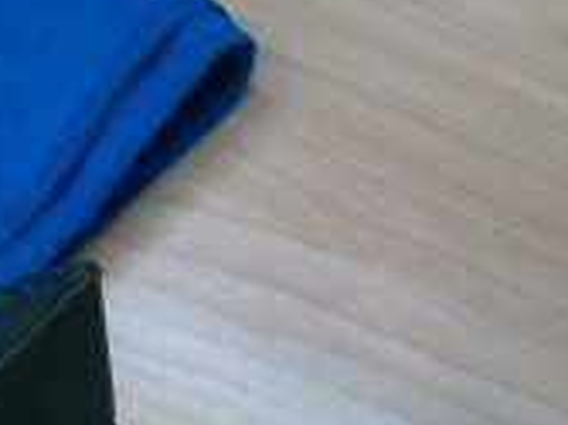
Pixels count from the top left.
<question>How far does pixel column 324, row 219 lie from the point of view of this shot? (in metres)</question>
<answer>0.177 metres</answer>
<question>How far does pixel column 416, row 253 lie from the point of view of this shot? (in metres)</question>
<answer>0.167 metres</answer>
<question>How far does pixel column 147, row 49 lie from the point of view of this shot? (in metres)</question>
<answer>0.189 metres</answer>
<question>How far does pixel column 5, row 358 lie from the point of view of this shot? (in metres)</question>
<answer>0.073 metres</answer>
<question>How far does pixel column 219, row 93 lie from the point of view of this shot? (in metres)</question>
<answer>0.201 metres</answer>
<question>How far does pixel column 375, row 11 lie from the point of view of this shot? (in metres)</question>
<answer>0.219 metres</answer>
